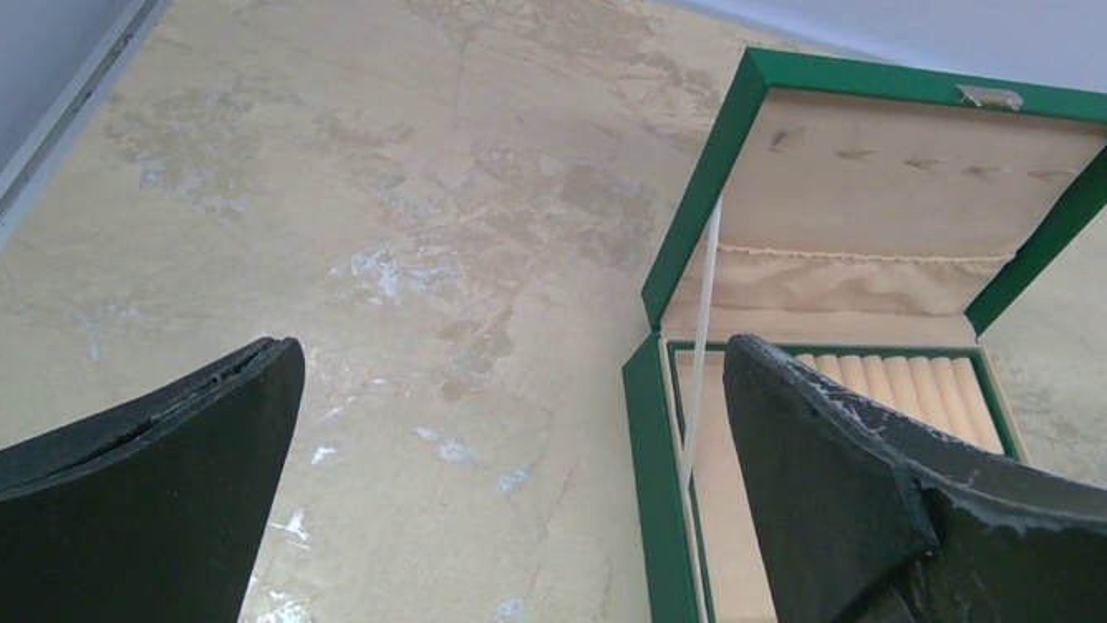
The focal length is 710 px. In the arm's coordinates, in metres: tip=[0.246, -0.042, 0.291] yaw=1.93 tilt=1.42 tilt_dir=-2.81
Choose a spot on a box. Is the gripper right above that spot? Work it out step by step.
Box: pixel (900, 184)
Spot straight below the gripper: (423, 564)
Gap right in the image ≈ 0.225 m
Gap up in the image ≈ 0.171 m
Image right, in the arm's axes = (cos(yaw), sin(yaw)) = (cos(1.93), sin(1.93)) = (-0.352, 0.936)
Image up, in the arm's axes = (-sin(yaw), cos(yaw)) = (-0.936, -0.352)
Move = gap right · image right + gap up · image up = 0.225 · (-0.352, 0.936) + 0.171 · (-0.936, -0.352) = (-0.239, 0.150) m
Goal = tip + move = (0.246, -0.042) + (-0.239, 0.150) = (0.007, 0.108) m
Distance to move = √((-0.239)² + 0.150²) = 0.282 m
Lined up (within 0.02 m)? 0.282 ≥ 0.02, so no
